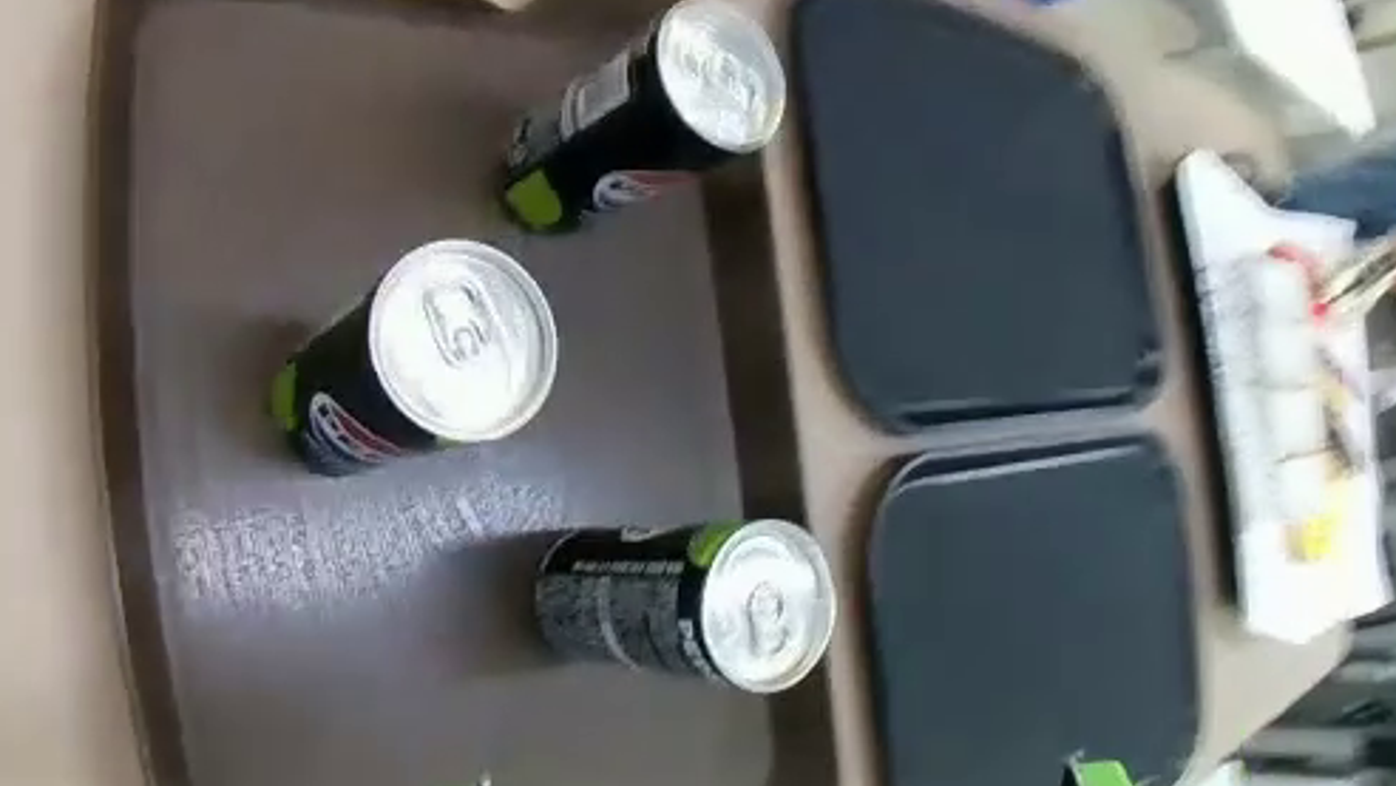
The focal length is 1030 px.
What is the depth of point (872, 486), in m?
0.515
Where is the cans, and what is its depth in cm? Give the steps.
Pixel: (461, 344)
Edge pixels: (358, 303), (483, 442)
Span in pixels = √((483 − 358)² + (442 − 303)²) = 187 px
Real span ≈ 4.7 cm
Depth = focal length × real span / span in pixels = 1030 × 4.7 / 187 = 25.9 cm
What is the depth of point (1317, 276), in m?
0.864
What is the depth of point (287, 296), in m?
0.337
